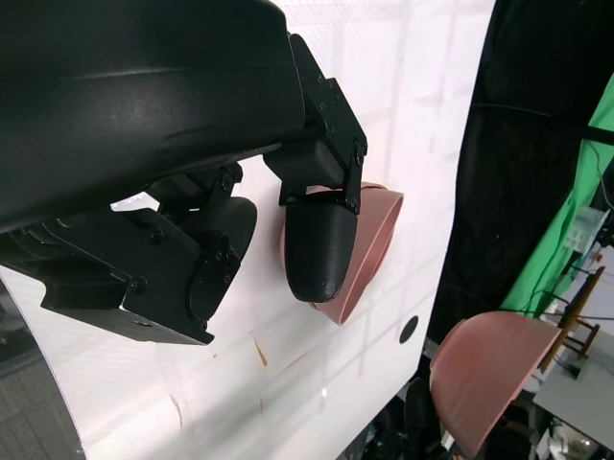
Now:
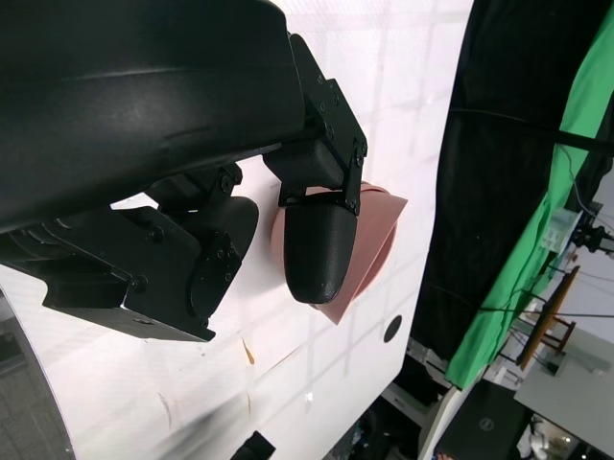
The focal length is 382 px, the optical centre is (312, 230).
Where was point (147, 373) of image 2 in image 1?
[157, 374]
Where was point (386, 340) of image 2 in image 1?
[401, 341]
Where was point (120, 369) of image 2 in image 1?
[130, 370]
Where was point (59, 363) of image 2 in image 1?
[68, 364]
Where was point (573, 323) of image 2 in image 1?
[597, 326]
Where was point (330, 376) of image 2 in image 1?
[344, 377]
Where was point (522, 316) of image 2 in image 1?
[542, 317]
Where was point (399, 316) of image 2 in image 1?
[415, 317]
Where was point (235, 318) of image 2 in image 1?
[247, 319]
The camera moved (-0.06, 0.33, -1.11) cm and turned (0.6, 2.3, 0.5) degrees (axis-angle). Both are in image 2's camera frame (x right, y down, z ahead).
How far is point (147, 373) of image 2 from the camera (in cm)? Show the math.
Match in image 1: (157, 374)
Lens distortion: small
Without the rotation = (157, 374) rotated by (-0.6, -2.3, -0.5) degrees = (139, 383)
Parallax in y = 383 − 373 = 10 px
Pixels from centre = 383 − 230 = 153 px
Depth = (focal length × move down − pixels from centre × move ahead) ÷ parallax = (382 × 0.33 − 153 × (-1.11)) ÷ 10 = (126.06 − (-169.83)) ÷ 10 = 295.89 ÷ 10 = 29.6 cm
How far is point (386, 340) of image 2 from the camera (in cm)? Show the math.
Match in image 1: (401, 341)
Lens distortion: small
Without the rotation = (401, 341) rotated by (-0.6, -2.3, -0.5) degrees = (386, 344)
Parallax in y = 344 − 340 = 4 px, too small to triangulate
Estimated depth ≈ 70.9 cm
